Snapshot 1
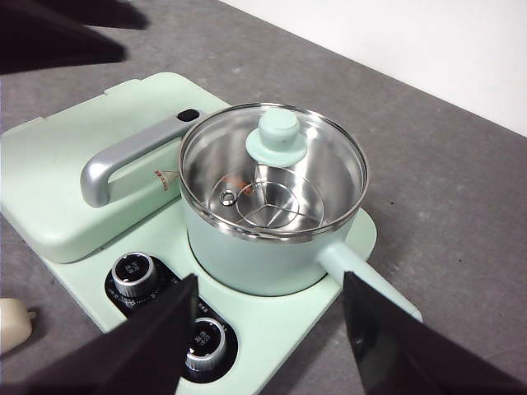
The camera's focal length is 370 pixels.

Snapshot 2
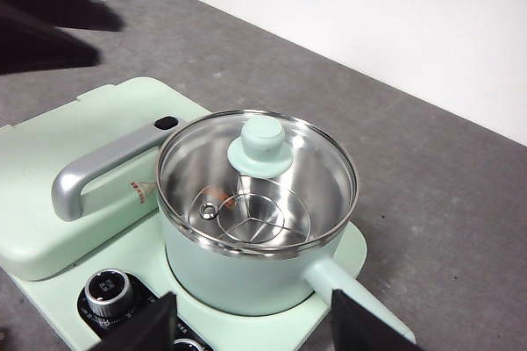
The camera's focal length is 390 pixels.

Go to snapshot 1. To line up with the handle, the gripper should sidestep left.
